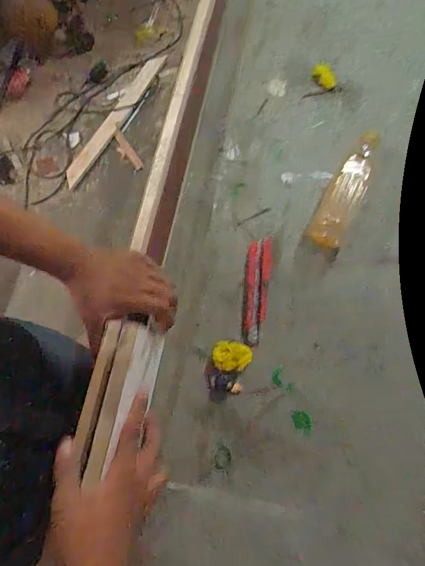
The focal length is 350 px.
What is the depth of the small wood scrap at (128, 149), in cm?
155.1
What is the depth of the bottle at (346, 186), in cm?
52.4
